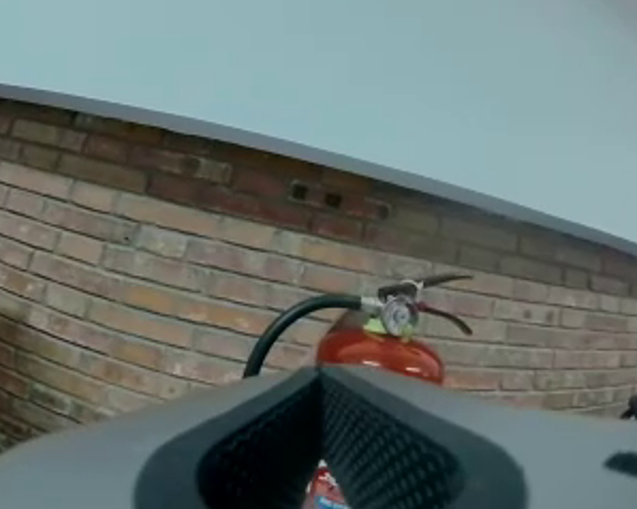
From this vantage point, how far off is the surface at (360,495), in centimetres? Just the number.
9.2
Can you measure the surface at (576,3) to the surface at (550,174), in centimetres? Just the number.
69.2
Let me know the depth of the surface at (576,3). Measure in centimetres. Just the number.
68.6
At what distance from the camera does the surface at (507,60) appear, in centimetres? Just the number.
62.2
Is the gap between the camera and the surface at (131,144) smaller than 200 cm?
yes
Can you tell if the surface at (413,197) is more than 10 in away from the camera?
yes
